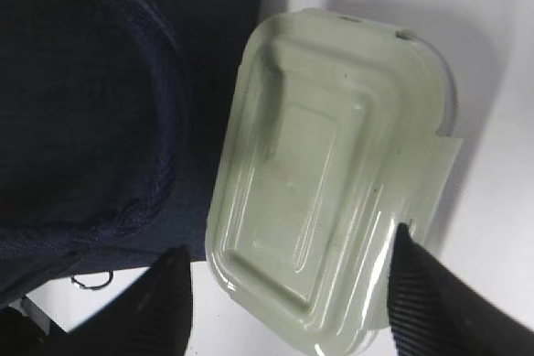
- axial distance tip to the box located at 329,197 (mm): 68
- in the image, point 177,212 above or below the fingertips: above
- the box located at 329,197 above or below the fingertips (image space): above
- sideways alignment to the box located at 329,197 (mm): right 18
